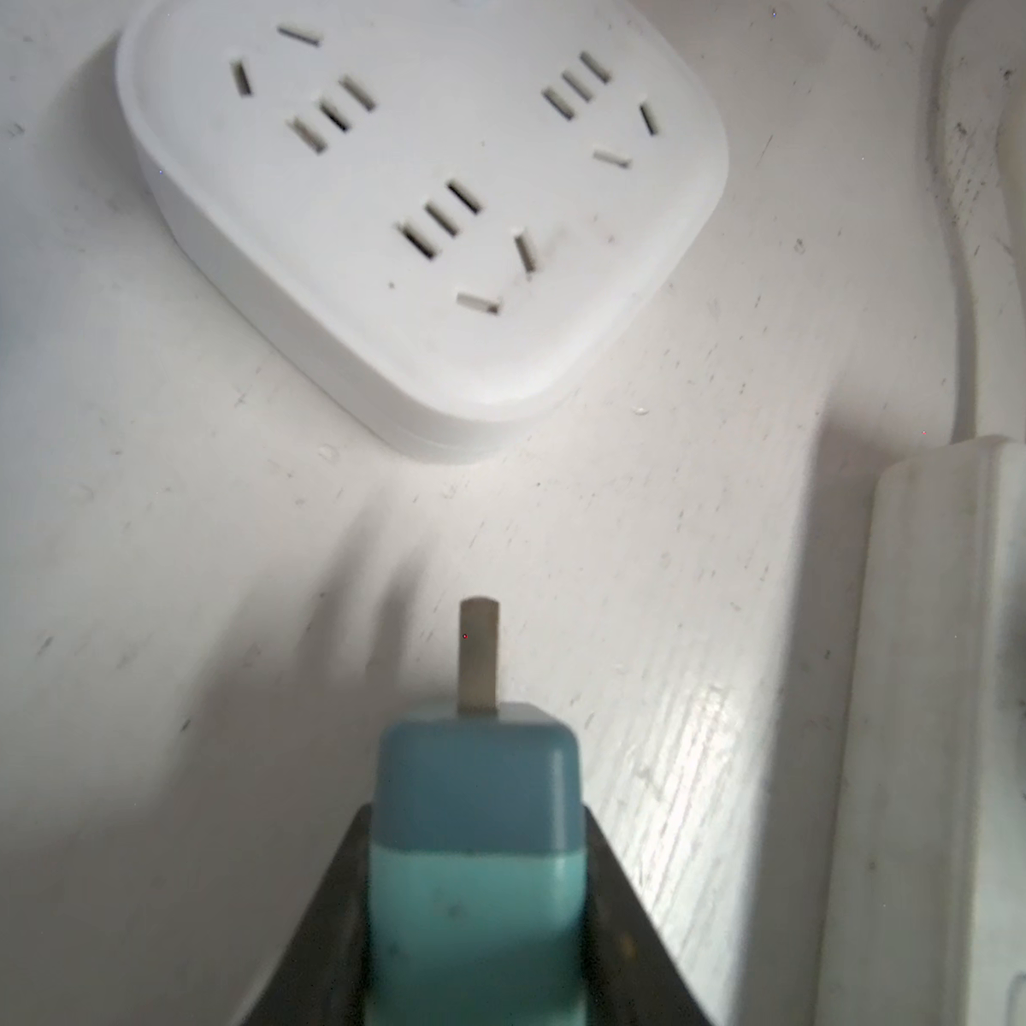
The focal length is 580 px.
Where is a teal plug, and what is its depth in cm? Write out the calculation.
Pixel: (477, 881)
Edge pixels: (373, 812), (583, 812)
Apparent span = 583 − 373 = 210 px
True span ≈ 2.6 cm
Distance from the camera = focal length × true span ÷ apparent span = 580 × 2.6 ÷ 210 = 7.2 cm
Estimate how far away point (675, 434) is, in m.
0.14
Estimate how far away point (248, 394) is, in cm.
11.6
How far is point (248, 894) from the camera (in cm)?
10.1
